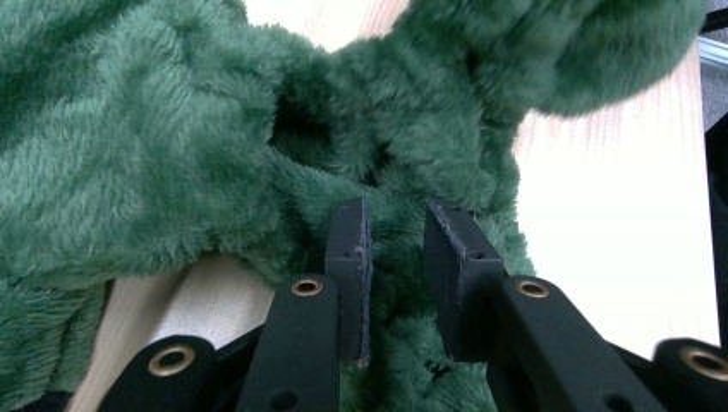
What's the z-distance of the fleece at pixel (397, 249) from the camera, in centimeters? 10.0 cm
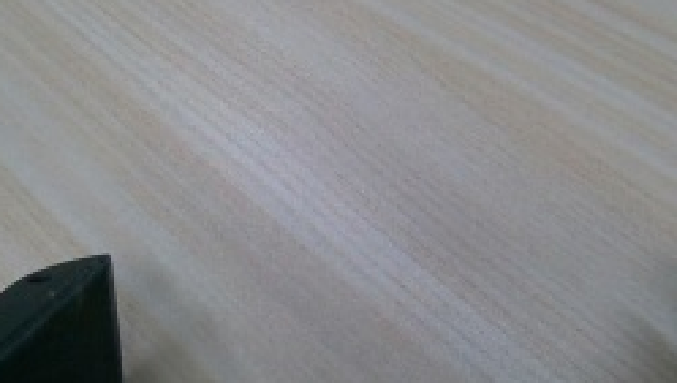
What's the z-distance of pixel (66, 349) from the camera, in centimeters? 6.7 cm
